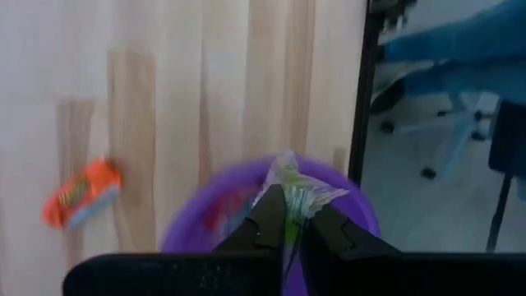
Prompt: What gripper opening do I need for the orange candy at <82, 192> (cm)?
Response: 4.4 cm

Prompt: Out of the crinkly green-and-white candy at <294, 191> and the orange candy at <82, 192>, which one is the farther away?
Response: the orange candy

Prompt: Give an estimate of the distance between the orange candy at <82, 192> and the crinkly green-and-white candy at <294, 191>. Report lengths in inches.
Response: 9.4 in

